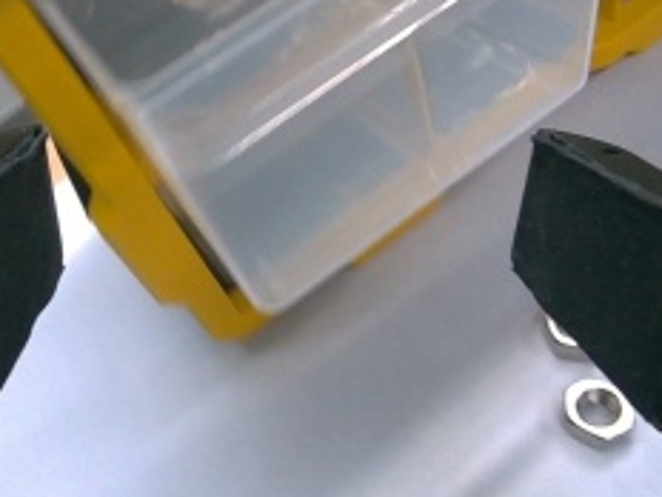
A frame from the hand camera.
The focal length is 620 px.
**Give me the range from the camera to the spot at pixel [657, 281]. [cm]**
8.4cm

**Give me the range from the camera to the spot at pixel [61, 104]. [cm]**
17.7cm

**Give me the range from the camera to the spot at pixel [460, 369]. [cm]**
26.6cm

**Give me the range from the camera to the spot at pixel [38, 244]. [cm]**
9.4cm

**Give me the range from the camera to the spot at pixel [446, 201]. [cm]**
31.9cm

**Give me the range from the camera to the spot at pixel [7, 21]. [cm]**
15.4cm

